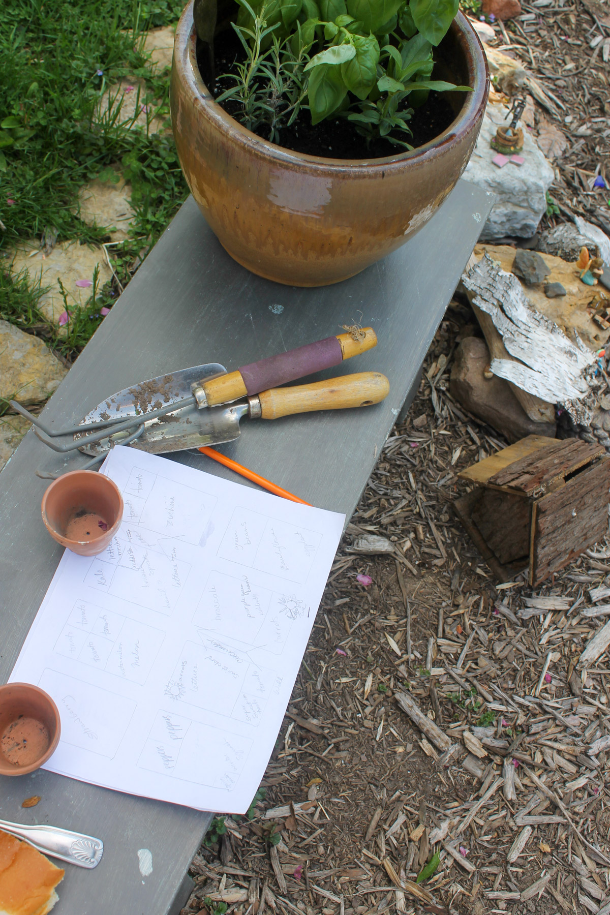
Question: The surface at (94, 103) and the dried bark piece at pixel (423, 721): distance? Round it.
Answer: 94 cm.

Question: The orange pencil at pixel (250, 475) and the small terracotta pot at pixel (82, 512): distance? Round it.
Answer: 15 cm.

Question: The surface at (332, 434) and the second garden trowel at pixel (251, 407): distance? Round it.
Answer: 8 cm.

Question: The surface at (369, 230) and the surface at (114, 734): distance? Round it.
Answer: 45 cm.

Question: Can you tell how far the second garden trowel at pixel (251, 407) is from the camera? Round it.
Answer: 72 cm.

